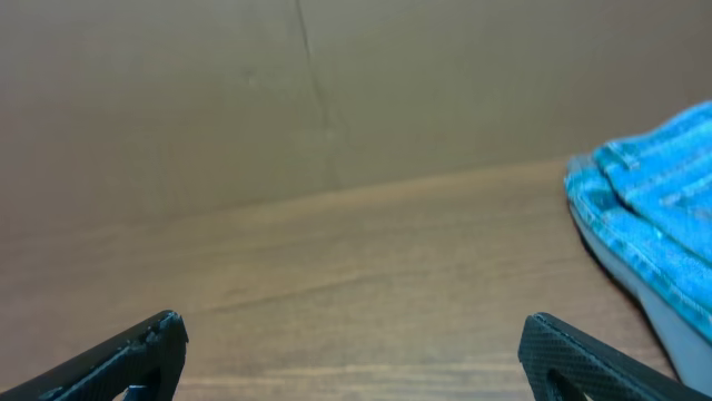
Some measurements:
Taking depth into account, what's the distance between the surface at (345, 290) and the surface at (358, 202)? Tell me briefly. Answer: Somewhere around 21cm.
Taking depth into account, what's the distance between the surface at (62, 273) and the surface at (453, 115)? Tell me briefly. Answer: Somewhere around 68cm.
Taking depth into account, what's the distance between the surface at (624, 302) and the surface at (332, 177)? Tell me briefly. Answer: Somewhere around 45cm.
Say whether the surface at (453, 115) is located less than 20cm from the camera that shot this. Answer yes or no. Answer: no
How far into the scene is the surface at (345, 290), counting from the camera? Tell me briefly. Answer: 40cm.
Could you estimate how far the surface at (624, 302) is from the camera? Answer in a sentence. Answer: It's 31cm away.
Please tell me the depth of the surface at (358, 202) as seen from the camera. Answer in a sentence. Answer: It's about 59cm away.
